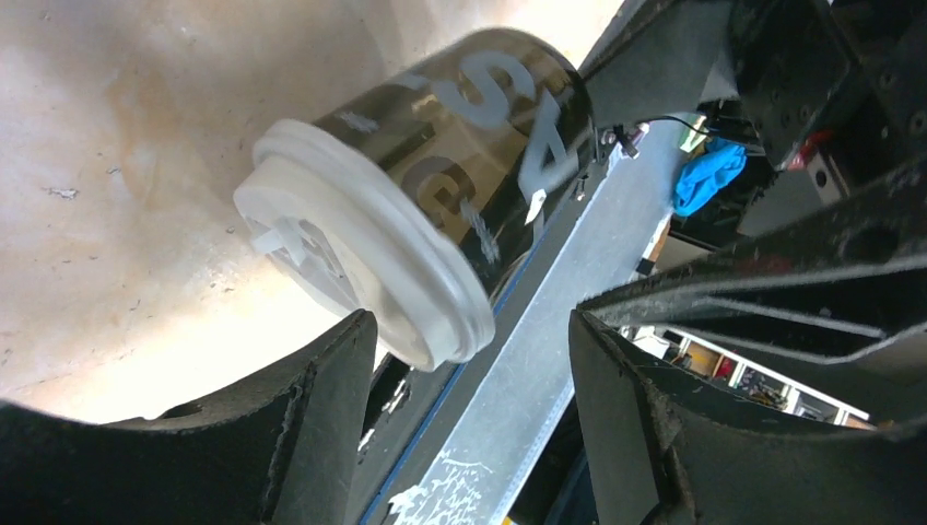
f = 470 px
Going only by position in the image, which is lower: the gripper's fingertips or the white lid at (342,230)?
the gripper's fingertips

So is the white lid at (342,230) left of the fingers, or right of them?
left

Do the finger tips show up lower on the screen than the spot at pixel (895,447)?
no

